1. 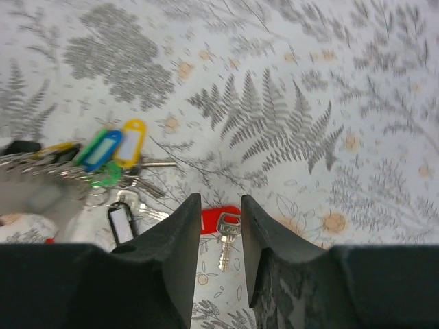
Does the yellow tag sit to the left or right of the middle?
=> left
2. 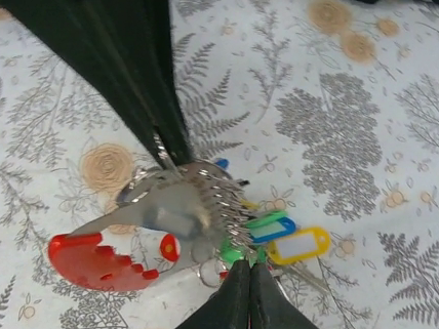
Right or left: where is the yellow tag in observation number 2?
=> right
